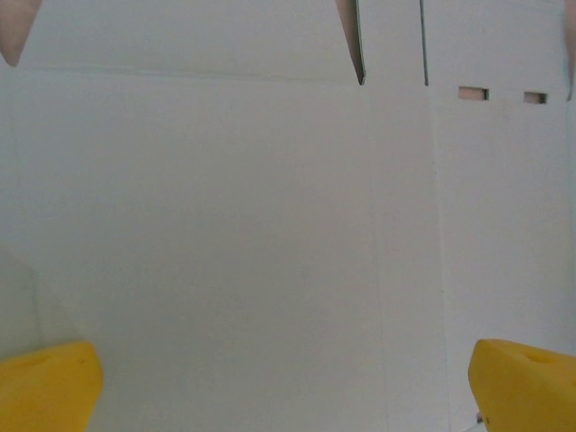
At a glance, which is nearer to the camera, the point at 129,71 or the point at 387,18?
the point at 129,71

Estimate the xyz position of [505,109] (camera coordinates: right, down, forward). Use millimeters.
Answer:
(102, -50, 175)

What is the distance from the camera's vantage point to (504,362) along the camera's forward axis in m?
0.080

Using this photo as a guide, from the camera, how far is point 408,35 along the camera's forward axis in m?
0.149

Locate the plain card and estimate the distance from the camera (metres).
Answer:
(219, 238), 0.108 metres

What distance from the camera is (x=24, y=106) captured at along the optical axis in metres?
0.088

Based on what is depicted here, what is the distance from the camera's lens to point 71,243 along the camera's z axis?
9.3 centimetres

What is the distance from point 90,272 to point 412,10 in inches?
5.93

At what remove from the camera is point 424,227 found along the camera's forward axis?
14.9cm

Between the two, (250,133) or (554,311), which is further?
(554,311)

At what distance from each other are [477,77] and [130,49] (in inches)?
5.81

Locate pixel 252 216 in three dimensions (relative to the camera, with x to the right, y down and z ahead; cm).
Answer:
(-1.1, 0.0, 11.4)

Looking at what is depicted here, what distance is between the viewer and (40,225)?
9.0cm

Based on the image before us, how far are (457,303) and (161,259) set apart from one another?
0.125 meters

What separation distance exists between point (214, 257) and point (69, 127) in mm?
51

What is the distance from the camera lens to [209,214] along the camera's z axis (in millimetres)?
107

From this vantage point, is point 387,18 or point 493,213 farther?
point 493,213

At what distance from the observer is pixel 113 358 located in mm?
94
